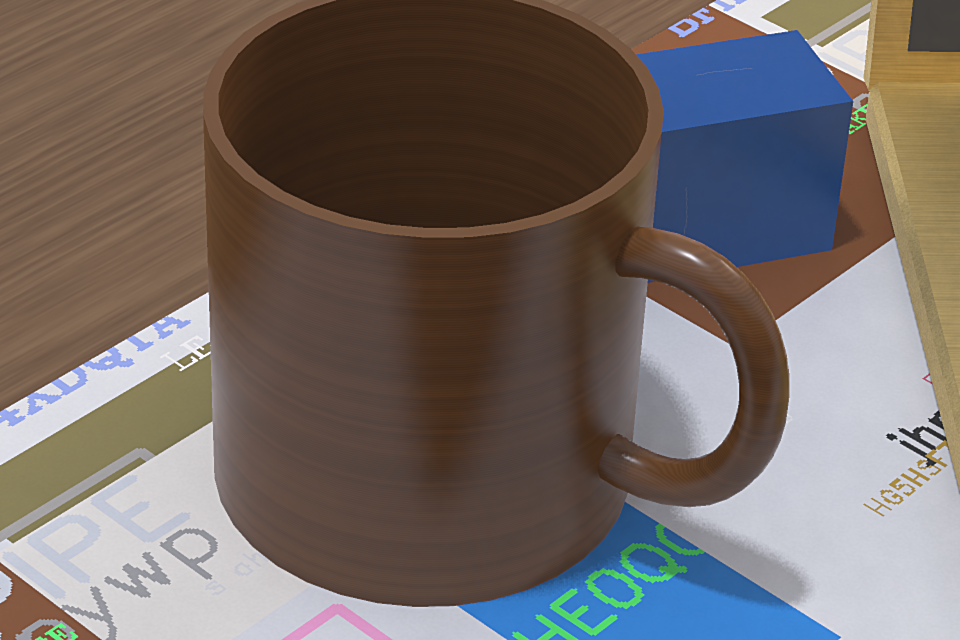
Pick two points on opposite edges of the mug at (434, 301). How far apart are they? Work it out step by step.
Actual size ~ 11.2 cm
Endpoints: (209, 308), (758, 291)
Size in pixels = sqrt((758 - 209)**2 + (308 - 291)**2) = 549 px
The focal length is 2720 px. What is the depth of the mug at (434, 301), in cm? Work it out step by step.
Distance from the camera = focal length * actual size / size in pixels = 2720 * 11.2 / 549 = 55.5 cm
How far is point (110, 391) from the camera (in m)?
0.608
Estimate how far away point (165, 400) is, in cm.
60.6
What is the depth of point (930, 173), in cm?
66.6
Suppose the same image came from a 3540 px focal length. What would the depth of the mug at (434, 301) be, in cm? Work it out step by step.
Distance from the camera = focal length * actual size / size in pixels = 3540 * 11.2 / 549 = 72.2 cm
